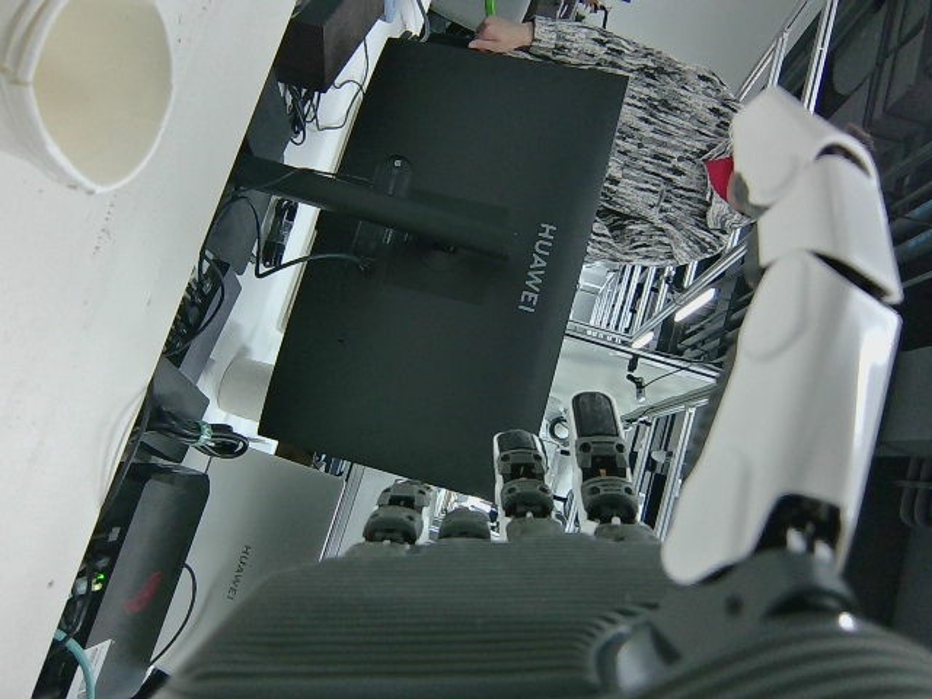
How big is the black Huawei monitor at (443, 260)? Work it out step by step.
Actual size ≈ 52.6 cm
Opposite edges: (387, 470), (499, 55)
Apparent size = √((499 − 387)² + (470 − 55)²) = 430 px
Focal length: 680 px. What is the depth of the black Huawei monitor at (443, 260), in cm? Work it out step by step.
Distance from the camera = focal length × actual size / apparent size = 680 × 52.6 / 430 = 83.2 cm
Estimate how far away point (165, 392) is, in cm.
69.2
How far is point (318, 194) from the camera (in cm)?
71.0
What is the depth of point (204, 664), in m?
0.093
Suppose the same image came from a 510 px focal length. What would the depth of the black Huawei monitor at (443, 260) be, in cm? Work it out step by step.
Distance from the camera = focal length × actual size / apparent size = 510 × 52.6 / 430 = 62.4 cm
